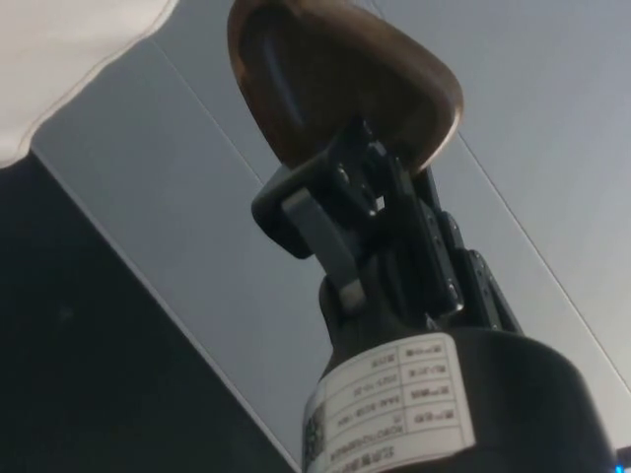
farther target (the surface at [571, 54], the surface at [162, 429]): the surface at [162, 429]
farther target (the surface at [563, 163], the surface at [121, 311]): the surface at [121, 311]
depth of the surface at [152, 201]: 4.5 feet
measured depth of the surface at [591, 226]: 4.0 feet
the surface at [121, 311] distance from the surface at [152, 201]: 0.9 feet
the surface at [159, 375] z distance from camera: 4.5 feet
